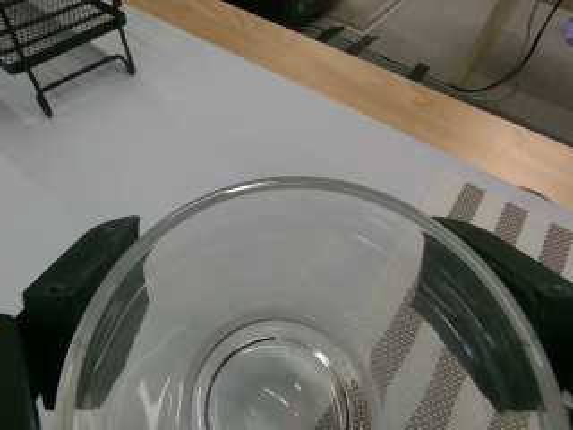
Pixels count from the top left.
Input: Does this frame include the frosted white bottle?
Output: nope
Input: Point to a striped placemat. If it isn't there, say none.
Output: (536,242)
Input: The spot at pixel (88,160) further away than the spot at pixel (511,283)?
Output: yep
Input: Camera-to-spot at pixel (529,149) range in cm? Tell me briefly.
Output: The depth at the spot at pixel (529,149) is 28 cm.
